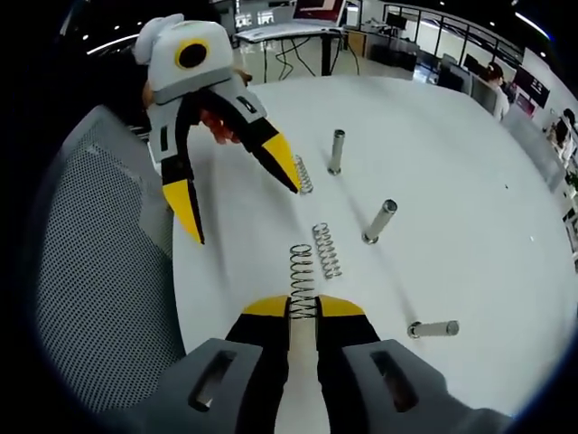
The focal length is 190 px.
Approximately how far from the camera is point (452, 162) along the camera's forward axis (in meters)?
0.246

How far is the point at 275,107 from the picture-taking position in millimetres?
334

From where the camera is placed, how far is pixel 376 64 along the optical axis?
2818mm

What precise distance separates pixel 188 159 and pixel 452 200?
1.035ft

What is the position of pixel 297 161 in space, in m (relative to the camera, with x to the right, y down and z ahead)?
(0.002, -0.068, 0.241)

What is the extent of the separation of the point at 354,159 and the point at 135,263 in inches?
11.87

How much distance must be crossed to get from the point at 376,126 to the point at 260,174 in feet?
0.726

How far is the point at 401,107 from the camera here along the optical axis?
0.345 meters

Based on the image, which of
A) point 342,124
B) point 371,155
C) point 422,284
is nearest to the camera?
point 422,284

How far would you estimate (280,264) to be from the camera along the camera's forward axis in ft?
0.562

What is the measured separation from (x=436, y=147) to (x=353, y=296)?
30.4 cm

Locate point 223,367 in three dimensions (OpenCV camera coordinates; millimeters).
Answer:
(-25, 53, 47)

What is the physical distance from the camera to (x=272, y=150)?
0.464ft

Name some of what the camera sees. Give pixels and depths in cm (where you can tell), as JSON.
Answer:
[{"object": "loose spring", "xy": [302, 173]}, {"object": "gripped spring", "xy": [302, 272], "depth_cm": 16.5}]

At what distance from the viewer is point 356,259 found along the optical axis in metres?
0.170

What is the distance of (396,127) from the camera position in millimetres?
293

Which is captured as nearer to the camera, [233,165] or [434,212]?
[434,212]

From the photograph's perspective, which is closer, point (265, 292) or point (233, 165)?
point (265, 292)
